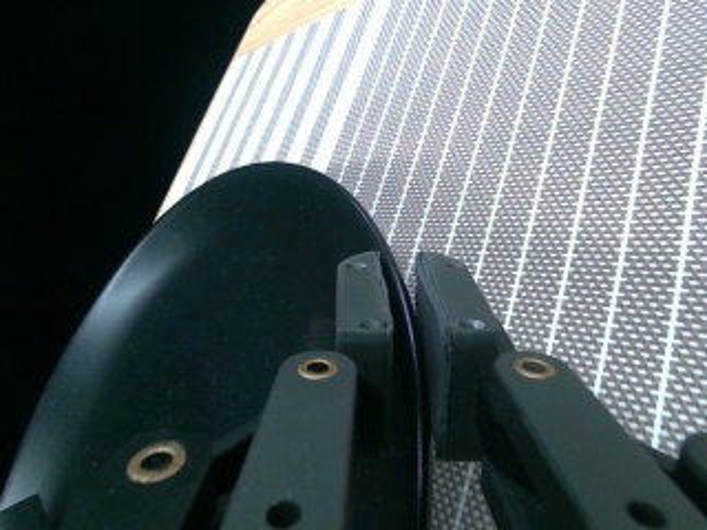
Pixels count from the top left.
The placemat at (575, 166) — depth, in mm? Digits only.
134
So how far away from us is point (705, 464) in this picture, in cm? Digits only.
5.3
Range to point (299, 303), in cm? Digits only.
17.5
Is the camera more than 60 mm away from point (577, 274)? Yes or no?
yes
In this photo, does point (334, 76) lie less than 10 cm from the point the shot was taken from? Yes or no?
no
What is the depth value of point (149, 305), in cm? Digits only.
22.1
